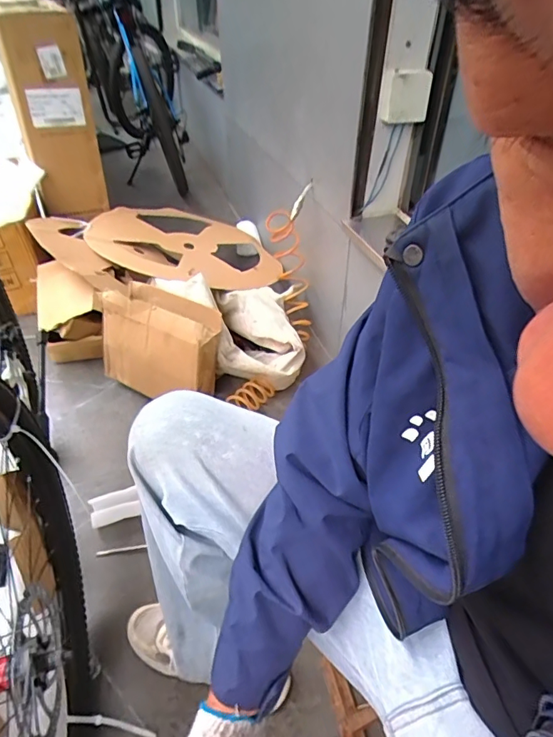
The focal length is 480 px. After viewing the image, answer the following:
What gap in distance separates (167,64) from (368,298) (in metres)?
1.482

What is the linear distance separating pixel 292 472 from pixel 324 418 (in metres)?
0.056

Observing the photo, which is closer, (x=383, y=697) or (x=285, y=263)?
(x=383, y=697)

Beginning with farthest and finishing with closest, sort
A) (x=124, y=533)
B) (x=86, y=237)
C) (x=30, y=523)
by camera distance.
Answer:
(x=86, y=237), (x=124, y=533), (x=30, y=523)

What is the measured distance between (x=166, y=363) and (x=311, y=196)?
0.544 metres

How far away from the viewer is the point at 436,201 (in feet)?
0.866

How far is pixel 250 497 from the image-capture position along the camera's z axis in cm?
50.0

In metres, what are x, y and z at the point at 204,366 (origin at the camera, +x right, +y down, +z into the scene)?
(-0.167, -0.004, 1.125)

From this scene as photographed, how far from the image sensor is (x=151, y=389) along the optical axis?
1207mm

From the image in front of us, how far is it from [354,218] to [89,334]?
2.400 feet

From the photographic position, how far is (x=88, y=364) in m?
1.319

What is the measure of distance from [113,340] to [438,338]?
1.035 meters

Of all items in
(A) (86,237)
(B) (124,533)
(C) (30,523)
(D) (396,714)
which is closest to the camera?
(D) (396,714)

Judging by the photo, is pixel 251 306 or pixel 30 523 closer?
pixel 30 523

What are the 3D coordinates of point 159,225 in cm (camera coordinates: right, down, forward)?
(-36.6, -44.8, 150.9)

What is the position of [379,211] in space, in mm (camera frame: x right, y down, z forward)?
(223, -341, 1043)

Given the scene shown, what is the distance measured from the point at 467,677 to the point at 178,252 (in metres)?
1.333

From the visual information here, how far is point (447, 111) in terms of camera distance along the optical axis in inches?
35.77

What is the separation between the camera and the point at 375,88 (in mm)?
882

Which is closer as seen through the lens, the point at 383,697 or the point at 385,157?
the point at 383,697

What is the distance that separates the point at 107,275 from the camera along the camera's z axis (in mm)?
1269

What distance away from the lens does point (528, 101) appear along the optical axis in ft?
2.492

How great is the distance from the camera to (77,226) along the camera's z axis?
143.8cm
